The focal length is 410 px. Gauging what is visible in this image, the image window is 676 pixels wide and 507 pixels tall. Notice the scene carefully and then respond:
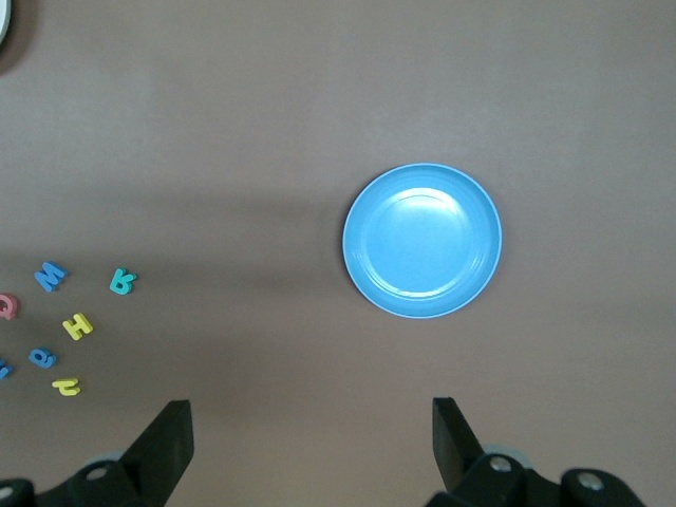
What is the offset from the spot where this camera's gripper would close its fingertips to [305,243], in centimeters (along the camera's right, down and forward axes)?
(-3.5, -7.5, 37.8)

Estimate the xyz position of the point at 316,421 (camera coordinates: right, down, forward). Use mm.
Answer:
(-35, 243, 594)

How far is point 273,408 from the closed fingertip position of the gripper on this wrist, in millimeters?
467

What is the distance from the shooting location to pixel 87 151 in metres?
0.532

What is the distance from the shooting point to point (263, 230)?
0.542m

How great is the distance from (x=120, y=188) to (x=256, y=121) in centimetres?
20.3

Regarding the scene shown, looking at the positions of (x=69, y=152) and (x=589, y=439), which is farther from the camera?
(x=589, y=439)

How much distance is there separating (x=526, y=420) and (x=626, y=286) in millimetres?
228

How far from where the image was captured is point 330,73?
1.638 ft

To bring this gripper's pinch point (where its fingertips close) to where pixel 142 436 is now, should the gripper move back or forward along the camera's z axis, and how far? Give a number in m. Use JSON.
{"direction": "back", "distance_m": 0.042}

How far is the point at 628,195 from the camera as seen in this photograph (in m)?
0.508

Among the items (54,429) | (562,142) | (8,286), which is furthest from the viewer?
(54,429)

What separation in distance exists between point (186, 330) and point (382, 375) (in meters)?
0.284

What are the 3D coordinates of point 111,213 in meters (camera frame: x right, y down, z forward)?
(-0.308, -0.056, 0.547)

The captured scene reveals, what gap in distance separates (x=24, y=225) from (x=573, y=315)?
75.4 cm

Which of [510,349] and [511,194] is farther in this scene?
[510,349]

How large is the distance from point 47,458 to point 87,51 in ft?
1.977

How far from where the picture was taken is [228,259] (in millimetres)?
551

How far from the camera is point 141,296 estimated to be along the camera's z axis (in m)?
0.568

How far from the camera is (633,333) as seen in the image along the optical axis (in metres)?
0.543

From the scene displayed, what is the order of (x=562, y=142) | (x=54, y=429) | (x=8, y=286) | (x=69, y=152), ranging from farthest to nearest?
(x=54, y=429) → (x=8, y=286) → (x=69, y=152) → (x=562, y=142)

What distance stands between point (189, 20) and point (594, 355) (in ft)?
2.232

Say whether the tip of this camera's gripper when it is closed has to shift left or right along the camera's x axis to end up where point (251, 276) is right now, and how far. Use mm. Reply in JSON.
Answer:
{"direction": "left", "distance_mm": 109}

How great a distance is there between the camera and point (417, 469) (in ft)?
1.971

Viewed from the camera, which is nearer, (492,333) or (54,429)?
(492,333)

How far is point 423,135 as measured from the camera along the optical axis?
1.668 feet

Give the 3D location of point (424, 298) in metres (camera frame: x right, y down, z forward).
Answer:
(0.110, 0.057, 0.539)
